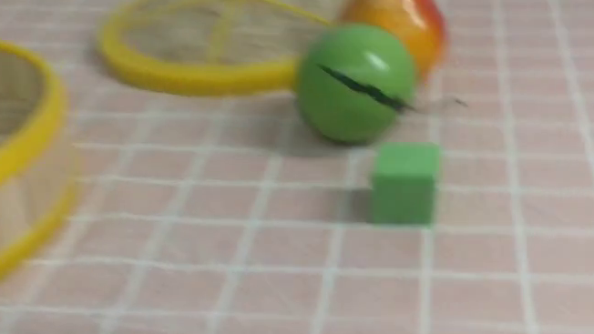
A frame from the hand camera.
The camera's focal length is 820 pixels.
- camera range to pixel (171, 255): 440 mm
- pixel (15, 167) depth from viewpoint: 414 mm
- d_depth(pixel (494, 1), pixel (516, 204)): 253 mm
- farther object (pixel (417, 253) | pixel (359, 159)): Pixel (359, 159)
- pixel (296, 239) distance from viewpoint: 444 mm
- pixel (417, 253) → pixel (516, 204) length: 71 mm
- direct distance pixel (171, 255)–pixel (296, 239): 67 mm
